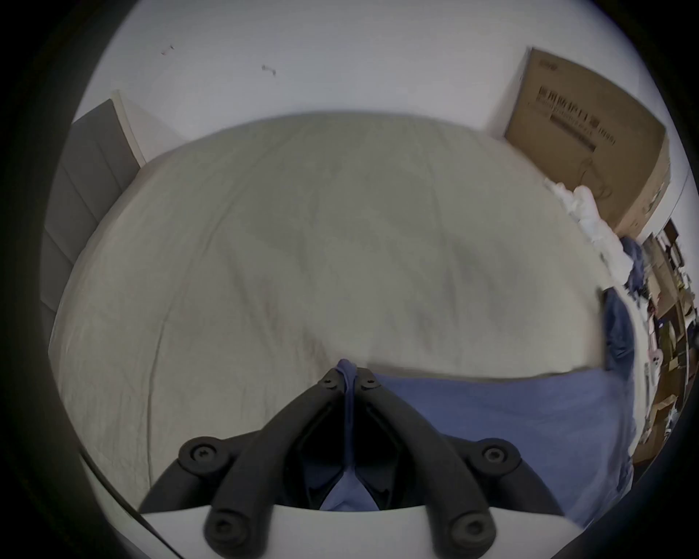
Query: Check whether the distance from the camera to point (282, 416) is below 50 mm. Answer yes or no.
Result: no
Query: Check whether the distance from the camera to point (225, 329) is below 300 mm. Answer yes or no.
Result: yes
Query: Check whether the distance from the camera to point (297, 179) is below 570 mm. Answer yes or no.
Result: yes
Query: Check whether the distance from the camera to point (298, 157) is below 700 mm. Answer yes or no.
Result: yes
Query: Check whether the distance from the camera to point (474, 364) is below 300 mm. Answer yes or no.
Result: yes
